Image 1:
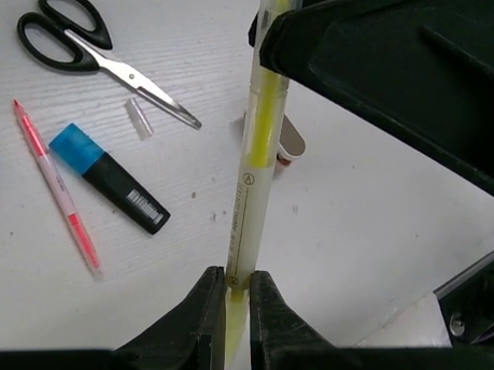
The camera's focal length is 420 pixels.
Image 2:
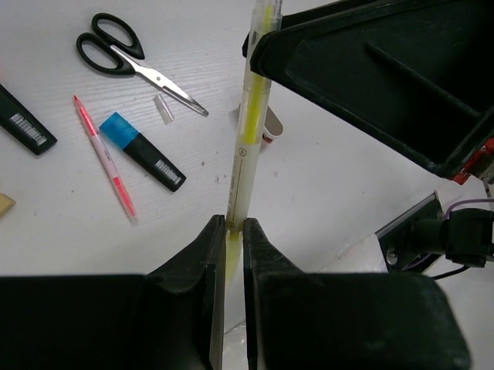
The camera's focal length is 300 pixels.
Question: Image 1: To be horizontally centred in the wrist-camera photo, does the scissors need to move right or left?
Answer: right

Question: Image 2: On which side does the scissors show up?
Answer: left

